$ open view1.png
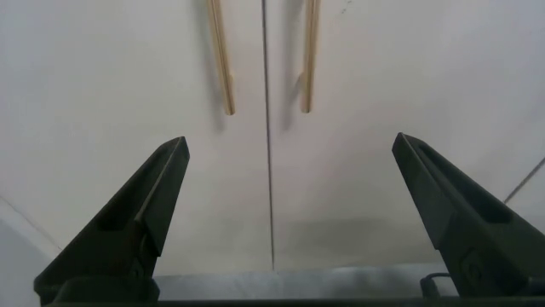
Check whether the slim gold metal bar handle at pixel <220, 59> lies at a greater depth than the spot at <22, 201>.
no
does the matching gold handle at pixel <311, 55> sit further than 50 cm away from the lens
no
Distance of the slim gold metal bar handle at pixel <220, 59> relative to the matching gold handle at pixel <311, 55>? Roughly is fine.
8 cm
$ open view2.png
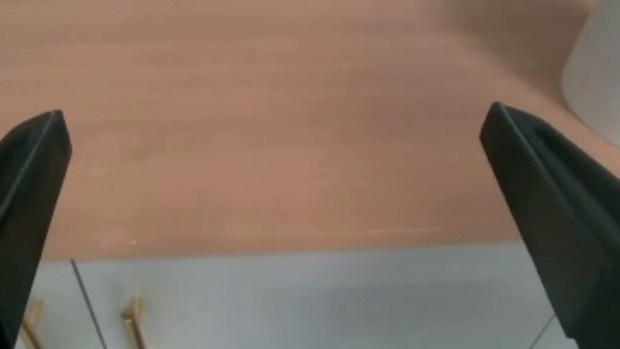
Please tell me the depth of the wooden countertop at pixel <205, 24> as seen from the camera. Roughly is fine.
55 cm
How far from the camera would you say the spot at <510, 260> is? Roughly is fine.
45 cm
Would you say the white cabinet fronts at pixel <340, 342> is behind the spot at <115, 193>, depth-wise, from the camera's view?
yes
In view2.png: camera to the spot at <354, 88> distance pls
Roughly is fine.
50 cm
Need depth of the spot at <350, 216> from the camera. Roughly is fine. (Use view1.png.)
49 cm
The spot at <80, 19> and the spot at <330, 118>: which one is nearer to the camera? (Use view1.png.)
the spot at <80, 19>
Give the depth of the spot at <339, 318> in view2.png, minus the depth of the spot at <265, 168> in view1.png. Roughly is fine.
10 cm
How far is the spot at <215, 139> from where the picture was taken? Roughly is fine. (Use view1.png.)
33 cm
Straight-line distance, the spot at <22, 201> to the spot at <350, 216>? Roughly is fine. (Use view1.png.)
51 cm
